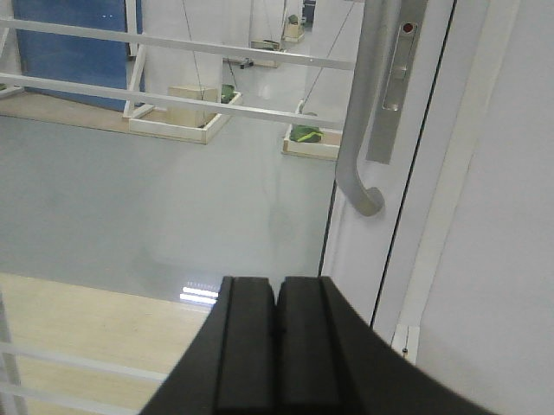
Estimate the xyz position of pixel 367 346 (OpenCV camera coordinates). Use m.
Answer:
(0.018, 0.030, 0.084)

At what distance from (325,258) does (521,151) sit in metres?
0.260

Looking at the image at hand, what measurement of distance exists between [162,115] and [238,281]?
44.8 centimetres

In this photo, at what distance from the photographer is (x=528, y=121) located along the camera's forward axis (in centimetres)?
46.6

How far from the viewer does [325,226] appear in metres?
0.570

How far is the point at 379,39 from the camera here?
1.303 ft

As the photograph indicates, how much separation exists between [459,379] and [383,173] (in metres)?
0.347

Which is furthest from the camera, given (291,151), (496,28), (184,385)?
(291,151)

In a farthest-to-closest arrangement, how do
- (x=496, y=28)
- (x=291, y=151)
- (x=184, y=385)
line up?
1. (x=291, y=151)
2. (x=496, y=28)
3. (x=184, y=385)

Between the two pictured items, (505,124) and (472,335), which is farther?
(472,335)

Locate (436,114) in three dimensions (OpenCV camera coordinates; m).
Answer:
(0.174, -0.087, 0.470)

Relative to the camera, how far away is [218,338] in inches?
3.52

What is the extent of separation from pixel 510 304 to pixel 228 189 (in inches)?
15.73

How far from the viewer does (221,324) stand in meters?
0.094

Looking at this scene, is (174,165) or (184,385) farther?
(174,165)

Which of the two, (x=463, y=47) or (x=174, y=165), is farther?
(x=174, y=165)

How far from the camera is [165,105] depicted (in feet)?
1.691

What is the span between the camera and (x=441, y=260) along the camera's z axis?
55.1cm

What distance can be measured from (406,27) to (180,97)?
26.2 cm

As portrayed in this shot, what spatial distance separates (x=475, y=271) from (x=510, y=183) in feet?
0.412

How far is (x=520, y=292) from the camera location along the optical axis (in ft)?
1.840

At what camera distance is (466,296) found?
0.570m

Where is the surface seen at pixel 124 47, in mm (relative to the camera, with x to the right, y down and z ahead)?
(-176, -170, 496)
